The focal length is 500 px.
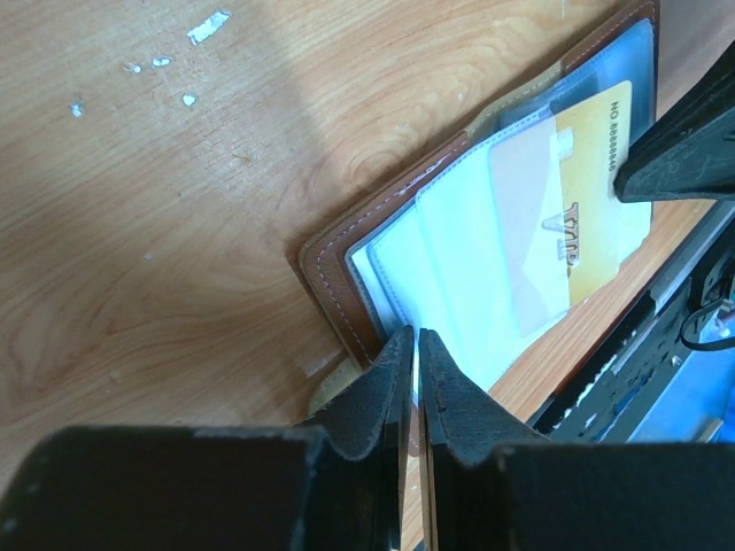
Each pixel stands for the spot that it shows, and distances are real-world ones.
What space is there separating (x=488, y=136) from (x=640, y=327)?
221 millimetres

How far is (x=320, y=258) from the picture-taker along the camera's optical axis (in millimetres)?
122

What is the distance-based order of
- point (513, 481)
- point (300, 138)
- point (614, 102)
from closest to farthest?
point (513, 481) < point (300, 138) < point (614, 102)

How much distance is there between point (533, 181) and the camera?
0.491ft

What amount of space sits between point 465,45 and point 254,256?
0.254ft

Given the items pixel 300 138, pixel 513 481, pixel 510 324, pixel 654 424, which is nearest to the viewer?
pixel 513 481

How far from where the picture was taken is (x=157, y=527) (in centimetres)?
3.1

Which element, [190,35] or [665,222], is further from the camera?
[665,222]

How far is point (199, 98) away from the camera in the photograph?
0.096m

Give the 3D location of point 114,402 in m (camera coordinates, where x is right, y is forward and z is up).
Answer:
(-0.052, 0.108, -0.027)

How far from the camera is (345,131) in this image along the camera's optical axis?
11.8 cm

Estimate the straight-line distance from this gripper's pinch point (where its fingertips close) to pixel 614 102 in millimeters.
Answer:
101

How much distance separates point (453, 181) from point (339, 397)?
2.72 inches

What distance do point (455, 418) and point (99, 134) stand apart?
7.7 cm

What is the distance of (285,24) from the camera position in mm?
101

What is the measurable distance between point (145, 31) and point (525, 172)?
0.104 m

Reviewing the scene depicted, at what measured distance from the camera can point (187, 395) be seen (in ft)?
0.389

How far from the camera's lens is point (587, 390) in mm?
278

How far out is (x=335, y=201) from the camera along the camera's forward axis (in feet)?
0.404

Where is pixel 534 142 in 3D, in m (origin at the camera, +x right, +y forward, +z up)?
(0.050, 0.144, 0.039)

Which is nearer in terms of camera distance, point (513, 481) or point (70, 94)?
point (513, 481)

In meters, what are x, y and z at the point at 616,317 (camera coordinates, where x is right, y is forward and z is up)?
(0.138, 0.262, -0.023)

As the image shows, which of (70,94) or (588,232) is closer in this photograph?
(70,94)

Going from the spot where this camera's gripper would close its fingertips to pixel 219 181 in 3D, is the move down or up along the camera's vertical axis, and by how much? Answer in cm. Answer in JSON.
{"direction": "up", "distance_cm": 3.8}

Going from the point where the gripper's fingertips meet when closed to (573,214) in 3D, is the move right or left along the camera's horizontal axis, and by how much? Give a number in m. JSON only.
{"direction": "right", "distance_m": 0.058}

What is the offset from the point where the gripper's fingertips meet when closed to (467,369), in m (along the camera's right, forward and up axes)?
(0.021, 0.023, -0.014)

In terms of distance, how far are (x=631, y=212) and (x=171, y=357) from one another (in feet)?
0.557
